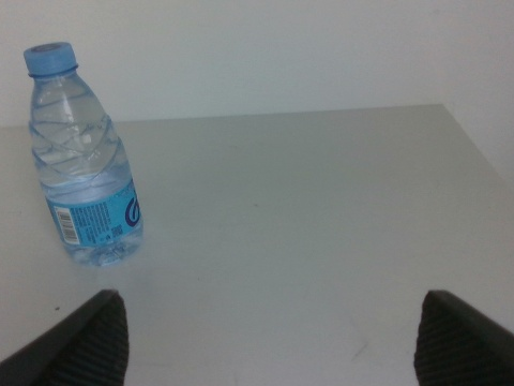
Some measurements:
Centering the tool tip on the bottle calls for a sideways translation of 12.4 cm left.
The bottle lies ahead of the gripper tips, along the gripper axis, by 22.5 cm.
